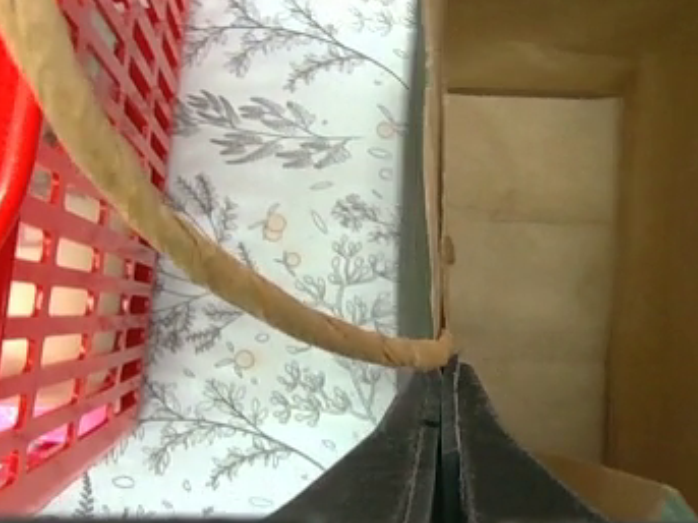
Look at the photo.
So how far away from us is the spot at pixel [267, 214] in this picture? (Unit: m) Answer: 0.413 m or so.
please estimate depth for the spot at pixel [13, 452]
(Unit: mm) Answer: I'd say 232 mm.
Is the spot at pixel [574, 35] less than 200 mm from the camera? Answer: no
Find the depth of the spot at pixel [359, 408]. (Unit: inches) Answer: 15.7 in or so.
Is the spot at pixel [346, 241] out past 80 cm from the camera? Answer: no
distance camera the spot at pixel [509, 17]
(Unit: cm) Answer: The depth is 30.9 cm.
